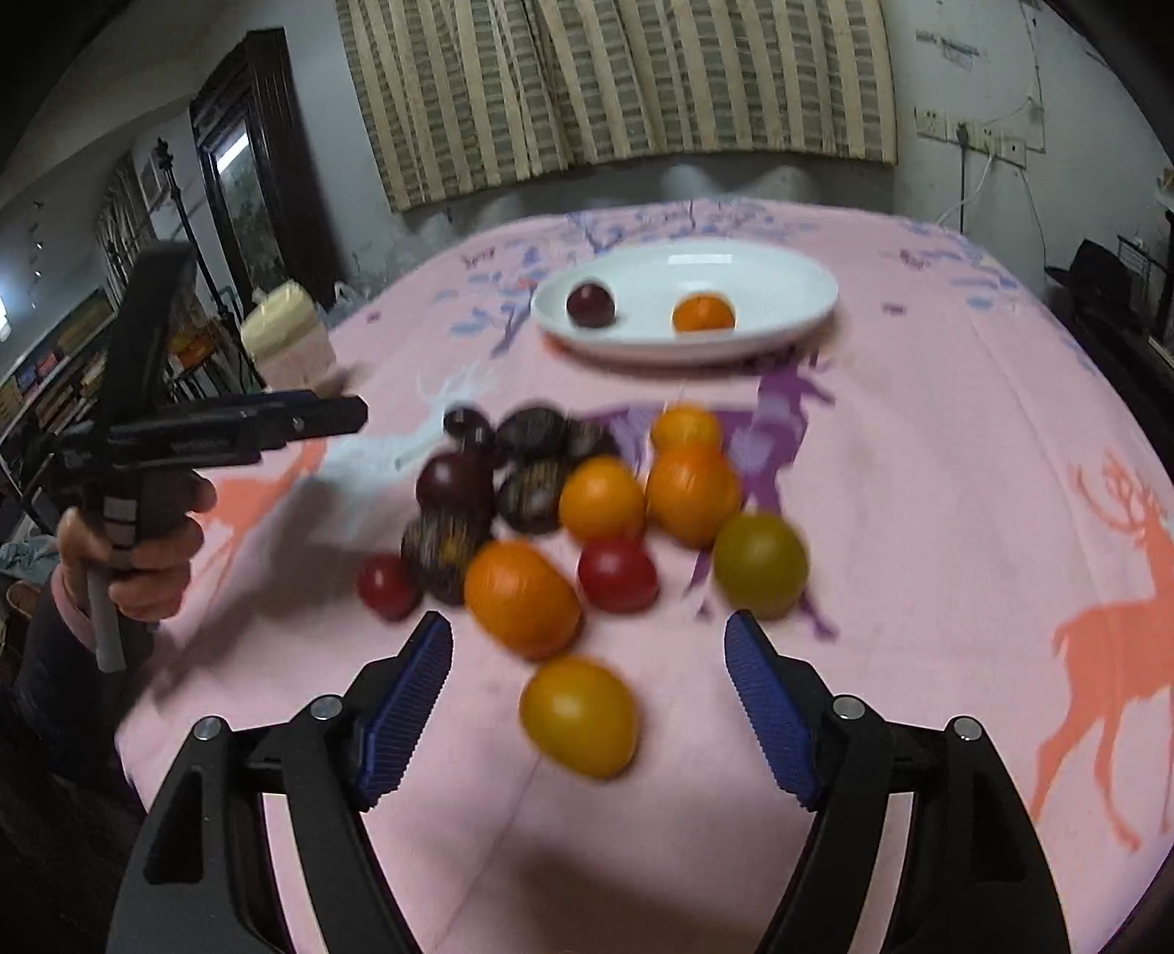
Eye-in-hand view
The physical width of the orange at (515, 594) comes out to 3.3 cm.
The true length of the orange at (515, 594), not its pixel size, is 4.7 cm.
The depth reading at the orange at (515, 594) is 14.8 cm.
